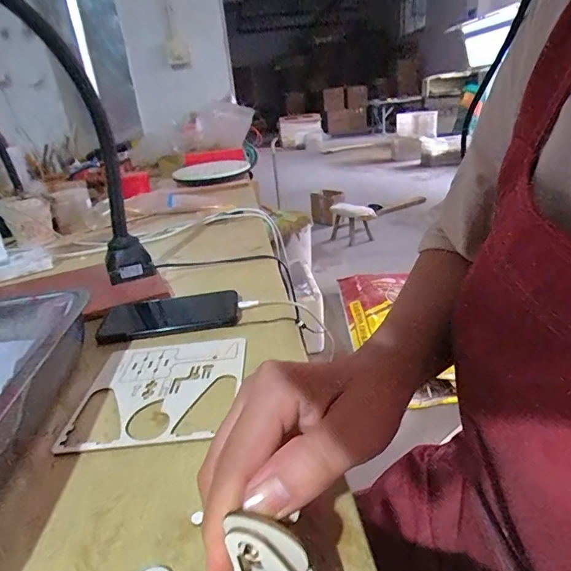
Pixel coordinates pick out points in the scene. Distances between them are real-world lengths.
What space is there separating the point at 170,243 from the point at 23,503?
0.57 meters

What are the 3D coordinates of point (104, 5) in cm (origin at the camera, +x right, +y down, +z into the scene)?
(-76.5, -118.3, 174.5)

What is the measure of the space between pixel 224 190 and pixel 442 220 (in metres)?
0.94

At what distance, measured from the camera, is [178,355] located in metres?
0.42

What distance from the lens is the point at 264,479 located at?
17.3 centimetres

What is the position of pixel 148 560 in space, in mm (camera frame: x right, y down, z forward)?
(-78, 157, 236)

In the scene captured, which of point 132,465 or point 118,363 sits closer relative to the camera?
point 132,465

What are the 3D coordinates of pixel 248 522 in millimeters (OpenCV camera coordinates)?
(-15, 95, 166)

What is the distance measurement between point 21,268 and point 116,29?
1.54 m

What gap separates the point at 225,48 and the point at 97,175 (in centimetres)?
129.2

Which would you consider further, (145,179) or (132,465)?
(145,179)

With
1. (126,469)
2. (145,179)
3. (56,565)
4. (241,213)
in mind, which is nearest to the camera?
(56,565)

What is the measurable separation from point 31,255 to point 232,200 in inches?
23.44

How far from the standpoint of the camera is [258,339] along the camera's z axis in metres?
0.46

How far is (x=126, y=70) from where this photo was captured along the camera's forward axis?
1.90 metres

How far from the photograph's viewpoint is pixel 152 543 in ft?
0.80

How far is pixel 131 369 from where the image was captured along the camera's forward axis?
1.344ft

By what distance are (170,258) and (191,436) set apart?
48.0cm

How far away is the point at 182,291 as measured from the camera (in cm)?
62.1

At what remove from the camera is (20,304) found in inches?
17.44

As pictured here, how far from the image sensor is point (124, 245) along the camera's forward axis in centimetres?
60.5

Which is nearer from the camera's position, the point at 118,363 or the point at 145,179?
the point at 118,363

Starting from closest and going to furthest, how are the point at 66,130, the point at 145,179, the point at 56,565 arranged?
the point at 56,565 < the point at 145,179 < the point at 66,130
